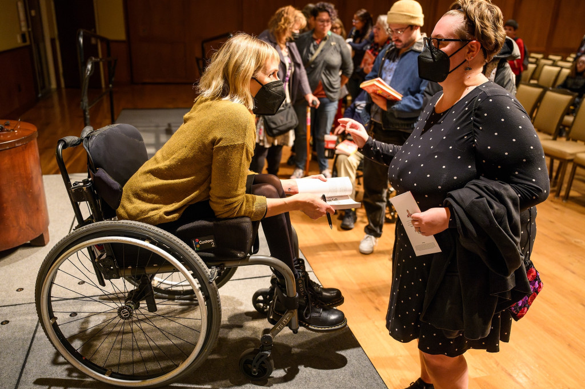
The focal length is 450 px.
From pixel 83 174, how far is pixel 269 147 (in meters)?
1.70

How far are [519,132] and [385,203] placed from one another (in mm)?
1791

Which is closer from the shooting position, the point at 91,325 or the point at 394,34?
the point at 91,325

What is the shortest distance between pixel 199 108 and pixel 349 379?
1.19 m

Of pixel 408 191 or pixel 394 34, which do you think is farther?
pixel 394 34

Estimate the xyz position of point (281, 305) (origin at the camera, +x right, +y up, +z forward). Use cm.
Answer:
(-5, -45, 186)

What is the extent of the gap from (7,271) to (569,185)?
14.0 ft

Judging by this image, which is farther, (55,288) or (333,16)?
(333,16)

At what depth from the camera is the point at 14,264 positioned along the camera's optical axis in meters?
2.55

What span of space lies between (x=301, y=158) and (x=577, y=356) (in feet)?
8.58

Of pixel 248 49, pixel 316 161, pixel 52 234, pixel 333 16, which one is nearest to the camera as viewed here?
pixel 248 49

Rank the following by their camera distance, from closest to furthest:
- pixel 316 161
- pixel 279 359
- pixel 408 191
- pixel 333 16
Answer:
pixel 408 191 < pixel 279 359 < pixel 333 16 < pixel 316 161

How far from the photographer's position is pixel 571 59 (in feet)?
28.9

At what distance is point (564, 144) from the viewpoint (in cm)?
415

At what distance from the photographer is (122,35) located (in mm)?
8617

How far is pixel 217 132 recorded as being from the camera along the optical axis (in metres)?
1.47

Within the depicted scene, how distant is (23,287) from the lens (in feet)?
7.70

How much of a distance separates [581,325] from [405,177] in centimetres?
164

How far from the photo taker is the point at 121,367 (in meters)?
1.83

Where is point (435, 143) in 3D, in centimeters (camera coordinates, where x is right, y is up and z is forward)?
(39, 14, 125)

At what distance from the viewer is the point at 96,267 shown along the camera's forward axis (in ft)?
5.31

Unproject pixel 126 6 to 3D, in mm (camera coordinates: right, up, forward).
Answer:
(-3079, 3493, 8438)

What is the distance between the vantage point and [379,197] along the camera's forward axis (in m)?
2.85
